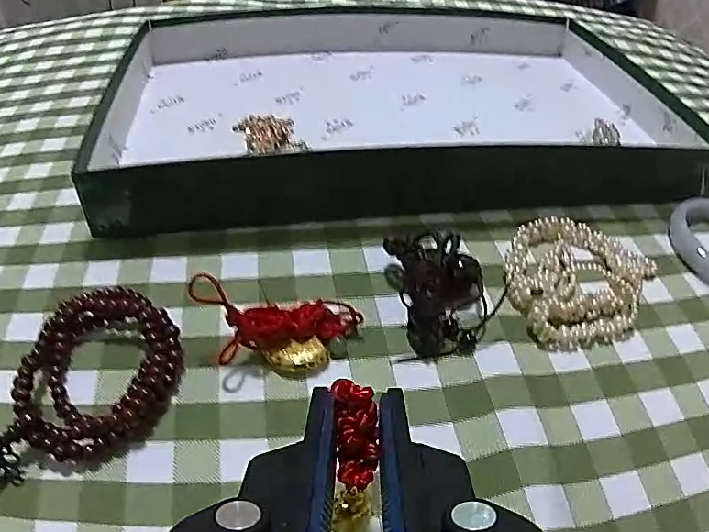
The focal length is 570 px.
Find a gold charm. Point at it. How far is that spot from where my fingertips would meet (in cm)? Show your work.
Where the fingertips would meet: at (358, 415), depth ≈ 13.1 cm
Gold charm: at (299, 360), depth ≈ 18.2 cm
Ahead = object depth - fingertip depth = 18.2 - 13.1 = 5.1 cm
Right of the fingertips ≈ -1.9 cm
Down from the fingertips ≈ -0.4 cm
Total distance = √(ahead² + right² + down²) = √(5.1² + (-1.9)² + (-0.4)²) = 5.5 cm
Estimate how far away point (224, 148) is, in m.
0.288
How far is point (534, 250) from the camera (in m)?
0.237
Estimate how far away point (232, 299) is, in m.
0.209
